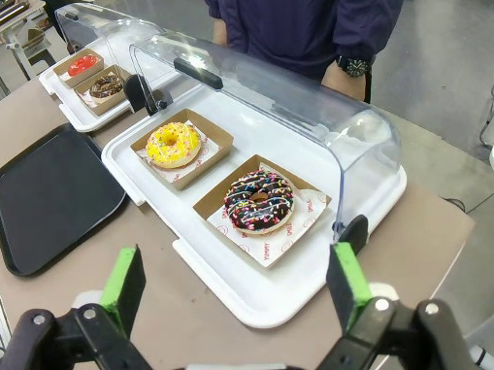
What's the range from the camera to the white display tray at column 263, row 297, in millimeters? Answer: 391 millimeters
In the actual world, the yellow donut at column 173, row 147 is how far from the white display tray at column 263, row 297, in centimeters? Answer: 27.8 centimeters
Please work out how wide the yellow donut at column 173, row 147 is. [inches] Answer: 3.5 inches
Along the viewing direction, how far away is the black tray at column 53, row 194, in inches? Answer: 24.5 inches
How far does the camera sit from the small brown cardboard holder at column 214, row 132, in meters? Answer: 0.586 meters
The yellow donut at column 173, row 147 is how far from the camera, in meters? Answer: 0.565 meters
